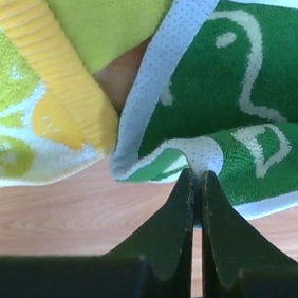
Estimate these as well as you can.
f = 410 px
Question: Depth of the spot at (294,72) from the viewer? A rough figure will do. Don't use digits.
Answer: Two hundred eighteen millimetres.

Question: distance from the spot at (8,57) to the spot at (76,170)? A rough figure will do. Don't use digits.
Answer: Seventy-two millimetres.

Question: Looking at this photo, what's the depth of the spot at (22,238)? A rough figure will do. Don't use digits.
Answer: Two hundred eighty-seven millimetres.

Question: How far does the spot at (124,195) lie from the point of view of this shot? A rough figure will do. Don't use digits.
Answer: Two hundred seventy-six millimetres.

